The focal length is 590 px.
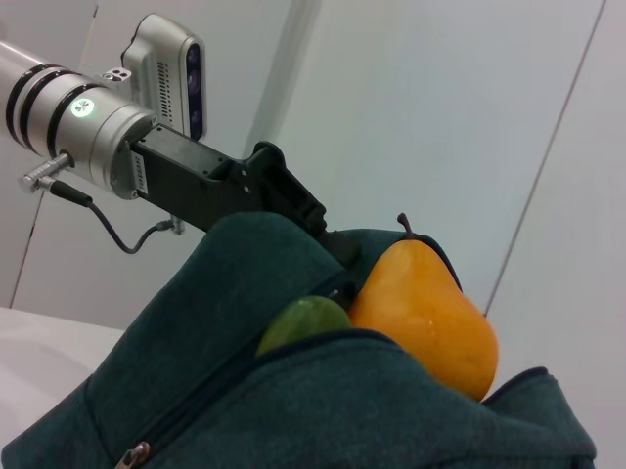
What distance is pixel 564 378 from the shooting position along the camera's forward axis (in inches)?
19.59

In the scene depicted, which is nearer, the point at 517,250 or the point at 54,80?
the point at 54,80

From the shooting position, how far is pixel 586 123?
530 millimetres

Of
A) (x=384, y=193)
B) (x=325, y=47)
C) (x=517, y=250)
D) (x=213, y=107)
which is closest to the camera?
(x=517, y=250)

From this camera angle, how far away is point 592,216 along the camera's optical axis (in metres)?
0.505

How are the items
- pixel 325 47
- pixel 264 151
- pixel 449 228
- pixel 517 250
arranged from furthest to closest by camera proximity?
pixel 325 47
pixel 449 228
pixel 517 250
pixel 264 151

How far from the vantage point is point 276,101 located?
1274 mm

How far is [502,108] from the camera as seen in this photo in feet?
2.053

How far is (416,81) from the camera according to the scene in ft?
2.541

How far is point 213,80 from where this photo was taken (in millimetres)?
1296

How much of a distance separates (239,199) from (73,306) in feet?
3.805

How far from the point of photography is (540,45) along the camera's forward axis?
23.59 inches

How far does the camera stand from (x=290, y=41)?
1.295 m

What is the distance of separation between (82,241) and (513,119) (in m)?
1.036

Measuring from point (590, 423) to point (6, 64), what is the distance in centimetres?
49.7

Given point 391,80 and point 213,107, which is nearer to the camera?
point 391,80

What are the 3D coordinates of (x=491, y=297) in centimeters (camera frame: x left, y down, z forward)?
(-16.8, 5.9, 58.2)

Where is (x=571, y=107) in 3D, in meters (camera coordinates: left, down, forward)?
(-0.231, -0.119, 0.548)

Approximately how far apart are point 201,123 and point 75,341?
0.957 feet

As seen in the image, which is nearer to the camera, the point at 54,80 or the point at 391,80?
the point at 54,80

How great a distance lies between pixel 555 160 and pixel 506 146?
0.219 ft

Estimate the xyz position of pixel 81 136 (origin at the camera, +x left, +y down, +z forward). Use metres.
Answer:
(0.147, -0.062, 0.367)
